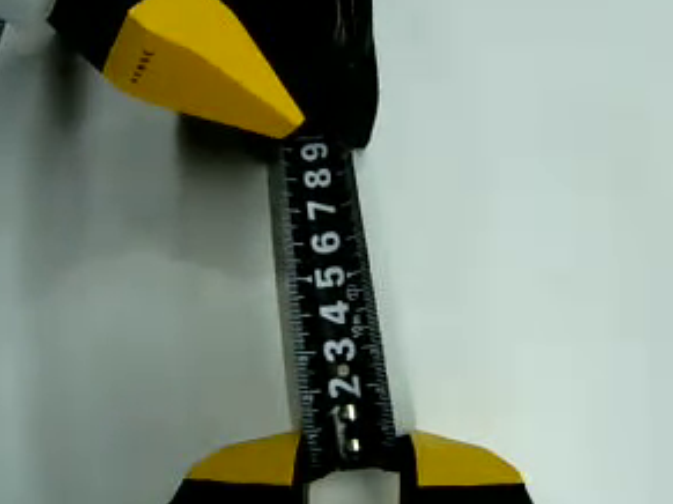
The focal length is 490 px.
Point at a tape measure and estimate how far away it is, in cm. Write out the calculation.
Position in the image: (331, 324)
Opposite edges: (285, 311), (374, 297)
Apparent span = √((374 - 285)² + (311 - 297)²) = 90 px
Actual span ≈ 2.2 cm
Depth = focal length · actual span / apparent span = 490 · 2.2 / 90 = 12.0 cm
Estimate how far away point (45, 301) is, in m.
0.140
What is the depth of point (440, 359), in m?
0.132
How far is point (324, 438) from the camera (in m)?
0.106
